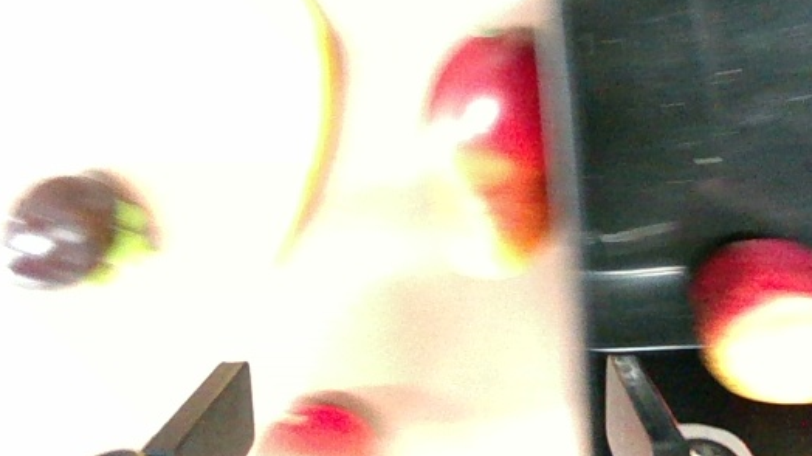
(1) To guide a person at the camera from the apple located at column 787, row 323 to the dark purple fruit located at column 61, row 224, do I say go right or left?
Solution: Left
(2) Tapping the apple on its right side as the camera sees it: will that move the apple away from the dark purple fruit located at column 61, row 224?
Solution: No
